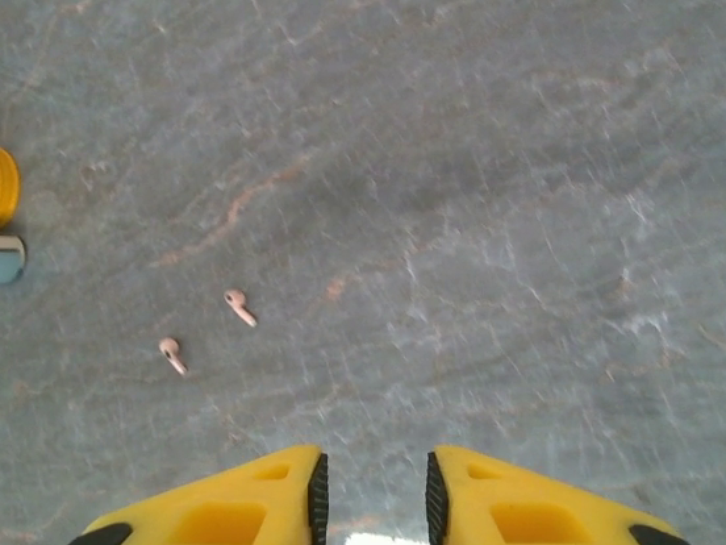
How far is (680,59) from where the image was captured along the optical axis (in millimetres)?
294

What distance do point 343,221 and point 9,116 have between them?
0.423m

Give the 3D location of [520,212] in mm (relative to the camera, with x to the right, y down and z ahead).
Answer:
(102, -39, 330)

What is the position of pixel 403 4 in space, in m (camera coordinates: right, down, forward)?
(0.029, -0.193, 0.369)

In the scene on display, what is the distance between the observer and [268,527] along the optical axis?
0.209 ft

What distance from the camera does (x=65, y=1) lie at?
523mm

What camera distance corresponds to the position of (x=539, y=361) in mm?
322

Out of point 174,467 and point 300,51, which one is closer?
point 300,51

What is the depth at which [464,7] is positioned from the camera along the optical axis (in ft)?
1.146

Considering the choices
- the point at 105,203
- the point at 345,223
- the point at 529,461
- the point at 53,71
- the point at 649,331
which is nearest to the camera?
the point at 649,331

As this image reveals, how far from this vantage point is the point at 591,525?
6.2cm

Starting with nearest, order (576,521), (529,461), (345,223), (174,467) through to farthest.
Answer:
(576,521), (529,461), (345,223), (174,467)

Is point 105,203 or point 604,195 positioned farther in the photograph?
point 105,203

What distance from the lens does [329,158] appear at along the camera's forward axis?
39.0cm

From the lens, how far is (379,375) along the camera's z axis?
1.203 ft

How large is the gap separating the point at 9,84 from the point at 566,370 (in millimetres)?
619

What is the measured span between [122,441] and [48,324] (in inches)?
5.84

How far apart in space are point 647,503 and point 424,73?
309 millimetres

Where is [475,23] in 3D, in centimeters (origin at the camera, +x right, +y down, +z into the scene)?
(7.6, -16.9, 34.6)

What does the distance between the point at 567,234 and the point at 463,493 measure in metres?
0.277

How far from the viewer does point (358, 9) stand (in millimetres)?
384

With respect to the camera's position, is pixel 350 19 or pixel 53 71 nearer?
pixel 350 19

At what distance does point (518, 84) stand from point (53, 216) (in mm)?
459
